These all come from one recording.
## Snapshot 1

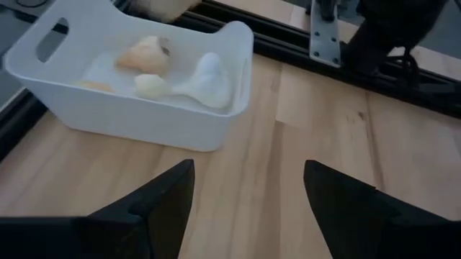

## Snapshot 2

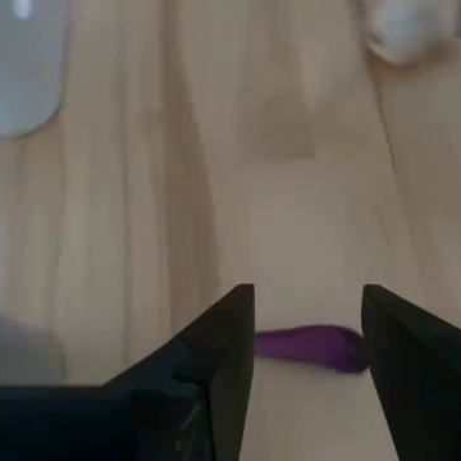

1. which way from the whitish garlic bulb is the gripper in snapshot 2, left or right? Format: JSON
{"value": "left"}
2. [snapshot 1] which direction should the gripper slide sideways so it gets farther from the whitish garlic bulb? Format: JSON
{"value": "right"}
